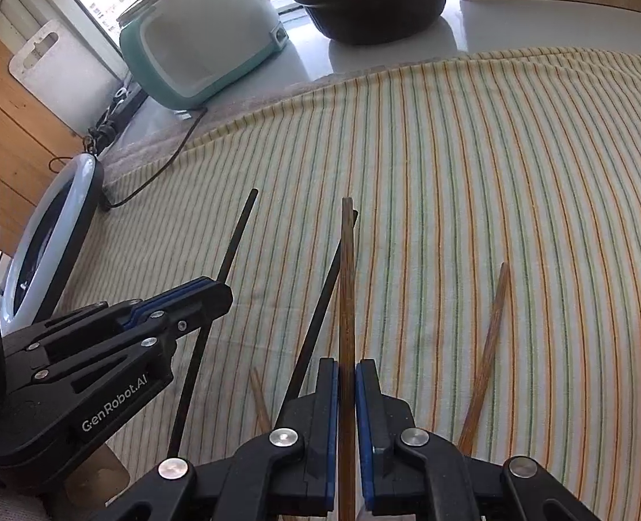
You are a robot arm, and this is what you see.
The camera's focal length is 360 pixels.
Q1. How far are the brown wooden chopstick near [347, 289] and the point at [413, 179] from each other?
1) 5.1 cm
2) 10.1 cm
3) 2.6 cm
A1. 2

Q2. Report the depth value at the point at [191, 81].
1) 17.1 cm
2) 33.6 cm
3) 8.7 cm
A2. 2

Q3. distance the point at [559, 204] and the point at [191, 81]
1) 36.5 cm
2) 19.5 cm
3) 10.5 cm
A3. 1

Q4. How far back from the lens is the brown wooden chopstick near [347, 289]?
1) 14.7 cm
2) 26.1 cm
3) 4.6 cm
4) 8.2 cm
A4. 1

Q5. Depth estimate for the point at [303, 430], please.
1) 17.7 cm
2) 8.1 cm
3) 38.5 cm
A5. 2

